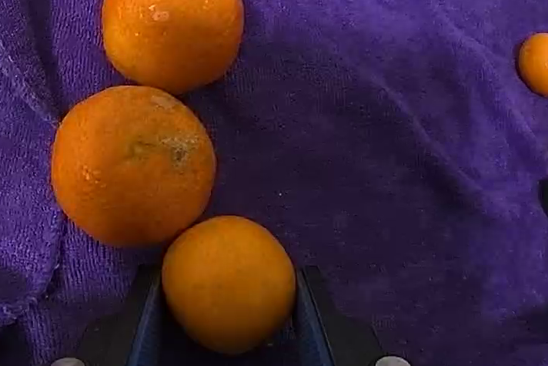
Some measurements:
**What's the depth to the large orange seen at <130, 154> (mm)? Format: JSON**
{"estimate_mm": 105}

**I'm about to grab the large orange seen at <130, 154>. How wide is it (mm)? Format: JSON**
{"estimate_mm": 40}

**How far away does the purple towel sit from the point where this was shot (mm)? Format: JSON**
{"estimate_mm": 163}

